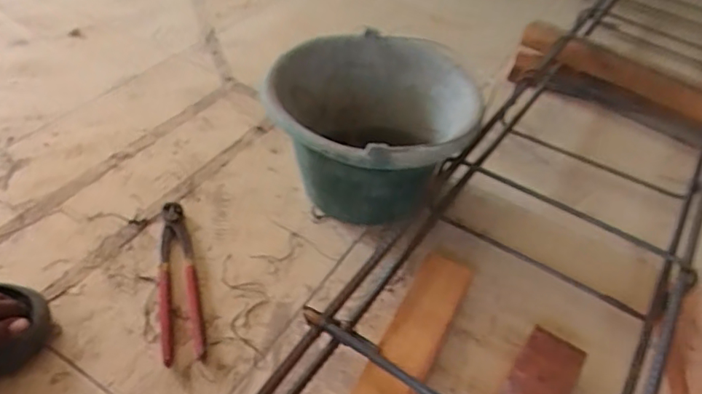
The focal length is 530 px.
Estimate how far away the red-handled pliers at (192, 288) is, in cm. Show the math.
Edges: (162, 207), (172, 362)
Physical size parallel to the image plane ≈ 18.3 cm
Size in pixels = √((172 − 162)² + (362 − 207)²) = 155 px
Depth = focal length × physical size ÷ size in pixels = 530 × 18.3 ÷ 155 = 62.6 cm
